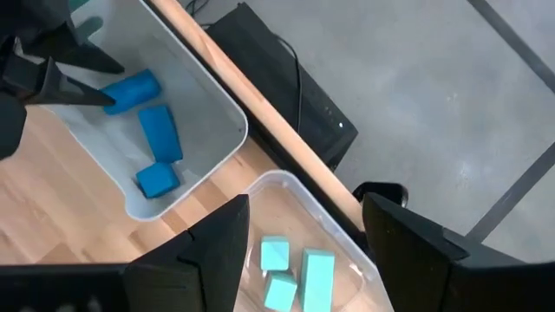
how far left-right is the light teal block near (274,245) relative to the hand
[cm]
left: 2.0
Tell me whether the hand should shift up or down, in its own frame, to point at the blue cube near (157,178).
down
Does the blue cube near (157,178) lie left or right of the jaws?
left
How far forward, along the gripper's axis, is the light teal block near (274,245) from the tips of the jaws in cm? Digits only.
15.2
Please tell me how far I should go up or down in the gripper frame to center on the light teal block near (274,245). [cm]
down: 13.9
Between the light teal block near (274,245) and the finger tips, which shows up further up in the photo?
the finger tips
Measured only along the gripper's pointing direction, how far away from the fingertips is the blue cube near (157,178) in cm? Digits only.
17.6
